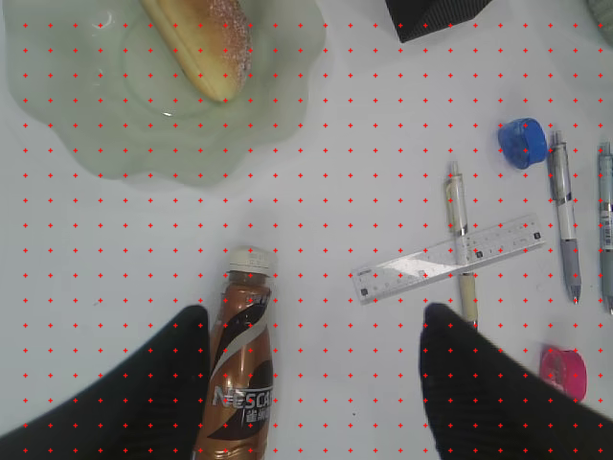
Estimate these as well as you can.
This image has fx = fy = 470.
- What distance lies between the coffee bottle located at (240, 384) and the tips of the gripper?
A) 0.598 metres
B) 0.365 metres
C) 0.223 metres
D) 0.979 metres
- C
